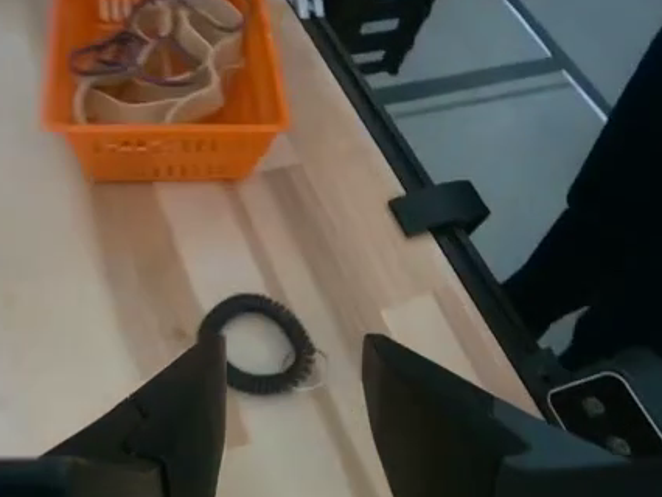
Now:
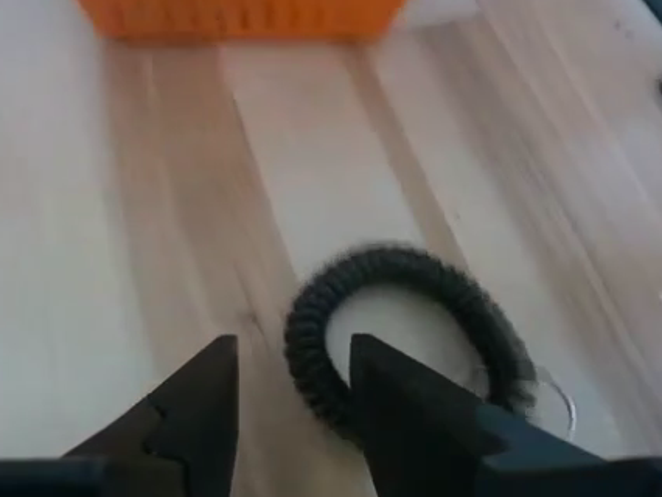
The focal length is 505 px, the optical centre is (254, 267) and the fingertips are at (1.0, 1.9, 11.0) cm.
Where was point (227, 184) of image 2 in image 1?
[164, 261]
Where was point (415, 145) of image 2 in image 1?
[262, 238]
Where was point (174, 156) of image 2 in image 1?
[133, 246]
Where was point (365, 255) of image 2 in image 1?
[237, 298]
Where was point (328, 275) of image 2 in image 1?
[219, 309]
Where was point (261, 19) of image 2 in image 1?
[179, 172]
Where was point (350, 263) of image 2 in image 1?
[229, 302]
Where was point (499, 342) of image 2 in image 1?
[299, 337]
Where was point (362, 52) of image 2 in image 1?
[234, 185]
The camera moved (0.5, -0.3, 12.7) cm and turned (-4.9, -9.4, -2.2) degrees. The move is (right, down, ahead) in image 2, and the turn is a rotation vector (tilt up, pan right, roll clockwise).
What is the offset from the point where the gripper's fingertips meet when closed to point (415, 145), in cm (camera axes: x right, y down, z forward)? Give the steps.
Match in image 1: (262, 238)
Lens distortion: small
Without the rotation = (262, 238) rotated by (4.9, 9.4, 2.2) degrees = (348, 195)
Disparity in x = 348 - 415 = -67 px
Pixels from centre = 348 - 254 = 94 px
Depth = (focal length * move right - pixels from centre * move ahead) / disparity = (505 * 0.5 - 94 * 12.7) / (-67) = (252.5 - 1193.8) / (-67) = -941.3 / (-67) = 14.0 cm
Right of the camera = (x - centre x) * depth / focal length = (415 - 254) * 14.0 / 505 = 4.5 cm
Down from the camera = (y - centre y) * depth / focal length = (145 - 267) * 14.0 / 505 = -3.4 cm
From the fingertips = (right, down, depth) - fingertips = (4.5, -3.4, 14.0) - (1.0, 1.9, 11.0) = (3.5, -5.3, 3.0) cm
Is that point where the fingertips would close? no
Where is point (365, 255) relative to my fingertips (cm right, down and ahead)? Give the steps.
Match in image 1: (237, 298)
Lens distortion: small
Without the rotation = (237, 298) rotated by (4.9, 9.4, 2.2) degrees = (320, 256)
Disparity in x = 320 - 365 = -45 px
Pixels from centre = 320 - 254 = 66 px
Depth = (focal length * move right - pixels from centre * move ahead) / disparity = (505 * 0.5 - 66 * 12.7) / (-45) = (252.5 - 838.2) / (-45) = -585.7 / (-45) = 13.0 cm
Right of the camera = (x - centre x) * depth / focal length = (365 - 254) * 13.0 / 505 = 2.9 cm
Down from the camera = (y - centre y) * depth / focal length = (255 - 267) * 13.0 / 505 = -0.3 cm
From the fingertips = (right, down, depth) - fingertips = (2.9, -0.3, 13.0) - (1.0, 1.9, 11.0) = (1.9, -2.2, 2.0) cm
Is that point where the fingertips would close? no
